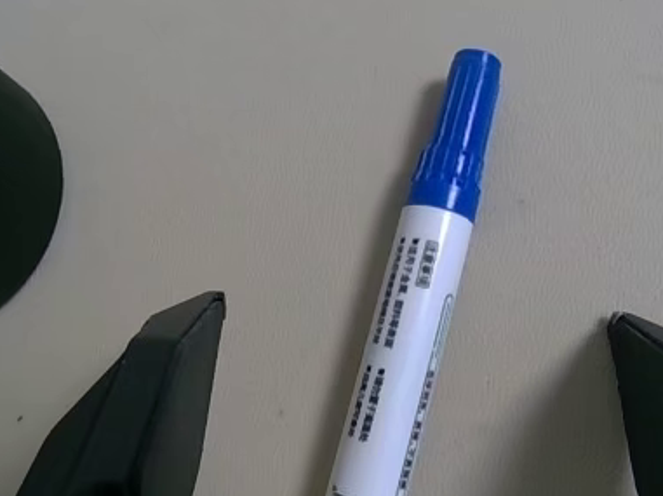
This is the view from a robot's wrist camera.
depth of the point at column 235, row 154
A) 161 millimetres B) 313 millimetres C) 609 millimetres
A

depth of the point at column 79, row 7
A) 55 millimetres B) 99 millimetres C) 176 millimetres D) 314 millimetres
C

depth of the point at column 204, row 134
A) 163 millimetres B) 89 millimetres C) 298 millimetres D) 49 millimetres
A

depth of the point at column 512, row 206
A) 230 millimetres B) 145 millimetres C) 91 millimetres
B

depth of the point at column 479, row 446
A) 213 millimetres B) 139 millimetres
B

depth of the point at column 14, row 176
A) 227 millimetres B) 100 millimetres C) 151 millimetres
C

